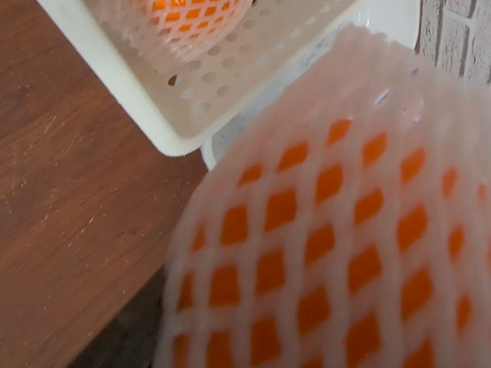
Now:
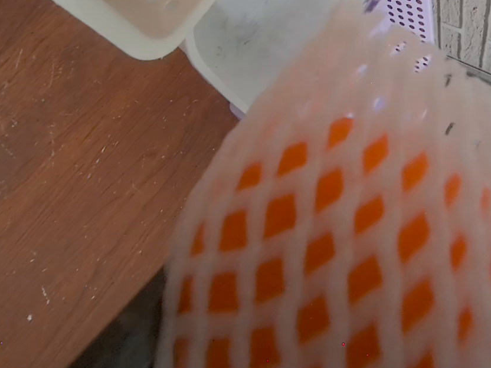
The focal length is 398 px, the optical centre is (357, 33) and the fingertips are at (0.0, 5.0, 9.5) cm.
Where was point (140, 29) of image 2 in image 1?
[172, 126]
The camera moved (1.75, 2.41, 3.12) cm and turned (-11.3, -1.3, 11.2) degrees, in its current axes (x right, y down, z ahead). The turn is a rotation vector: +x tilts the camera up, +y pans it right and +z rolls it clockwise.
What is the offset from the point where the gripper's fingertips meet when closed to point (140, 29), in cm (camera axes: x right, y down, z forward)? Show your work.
In image 1: (172, 126)
Lens distortion: small
With the camera's turn undone = (172, 126) rotated by (11.3, 1.3, -11.2) degrees = (202, 77)
Parallax in x = 202 - 140 = 62 px
Pixels from centre = 202 - 357 = -155 px
Depth = (focal length * move right - pixels from centre * move ahead) / parallax = (398 * 1.75 - (-155) * 3.12) / 62 = (696.5 - (-483.6)) / 62 = 1180.1 / 62 = 19.0 cm
Right of the camera = (x - centre x) * depth / focal length = (140 - 357) * 19.0 / 398 = -10.4 cm
Down from the camera = (y - centre y) * depth / focal length = (29 - 33) * 19.0 / 398 = -0.2 cm
From the fingertips = (right, down, depth) - fingertips = (-10.4, -0.2, 19.0) - (0.0, 5.0, 9.5) = (-10.4, -5.2, 9.5) cm
Between the fingers? no
